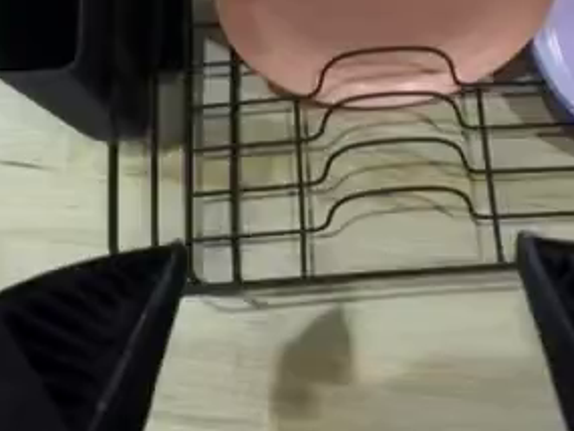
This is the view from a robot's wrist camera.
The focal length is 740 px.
Point (119, 31) is at a depth of 0.379 m.
From the lens, point (258, 79) is about 0.461 m away.
Point (268, 325) sits 0.423 m from the camera.
